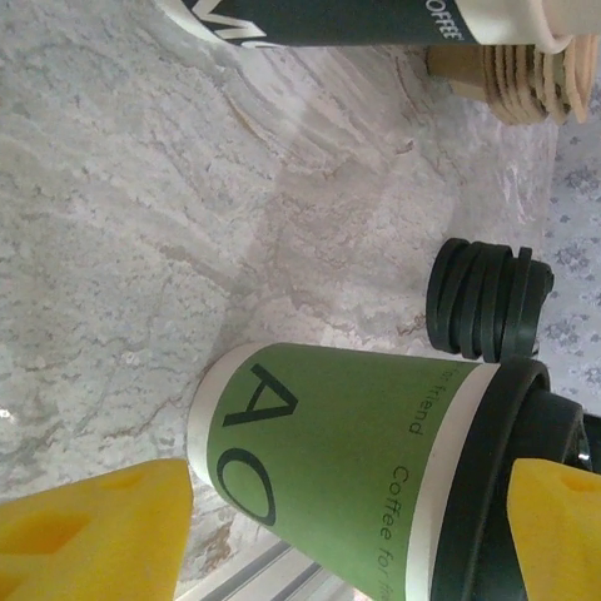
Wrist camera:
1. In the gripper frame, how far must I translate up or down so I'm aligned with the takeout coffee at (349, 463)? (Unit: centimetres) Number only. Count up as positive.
-2.4
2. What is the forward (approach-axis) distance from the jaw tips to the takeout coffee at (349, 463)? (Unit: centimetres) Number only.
3.1
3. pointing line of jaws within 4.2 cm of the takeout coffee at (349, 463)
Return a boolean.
True
